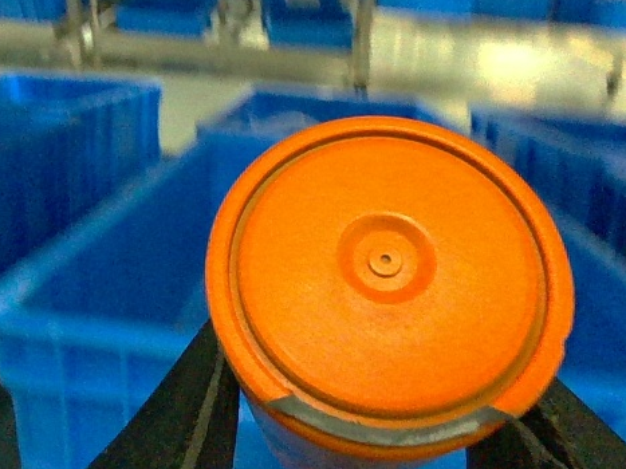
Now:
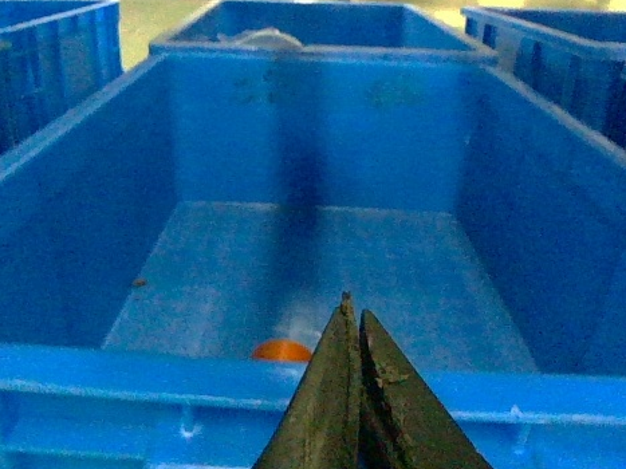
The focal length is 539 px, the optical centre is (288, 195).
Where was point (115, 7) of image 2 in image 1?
[159, 89]
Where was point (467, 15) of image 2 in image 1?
[472, 114]
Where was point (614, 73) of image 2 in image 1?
[595, 176]
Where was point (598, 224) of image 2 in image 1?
hidden
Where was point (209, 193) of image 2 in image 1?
hidden
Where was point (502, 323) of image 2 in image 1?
hidden
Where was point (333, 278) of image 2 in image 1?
hidden
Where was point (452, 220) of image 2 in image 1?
hidden
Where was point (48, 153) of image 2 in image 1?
[132, 209]
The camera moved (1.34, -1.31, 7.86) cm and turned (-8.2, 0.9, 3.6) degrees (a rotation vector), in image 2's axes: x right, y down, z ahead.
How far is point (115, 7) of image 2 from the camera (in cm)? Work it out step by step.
In image 1: (159, 89)
Lens distortion: small
With the camera's turn undone = (159, 89) rotated by (8.2, -0.9, -3.6) degrees = (136, 15)
Disparity in x = 136 - 115 = 21 px
Pixels from centre = 136 - 288 = -152 px
Depth = (focal length · move right - pixels from centre · move ahead) / disparity = (539 · 1.34 - (-152) · 7.86) / 21 = (722.26 - (-1194.72)) / 21 = 1916.98 / 21 = 91.3 cm
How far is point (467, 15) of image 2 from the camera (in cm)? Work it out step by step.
In image 1: (472, 114)
Lens distortion: small
With the camera's turn undone = (472, 114) rotated by (8.2, -0.9, -3.6) degrees = (461, 22)
Disparity in y = 22 - 15 = 7 px, too small to triangulate
Depth ≈ 91.8 cm
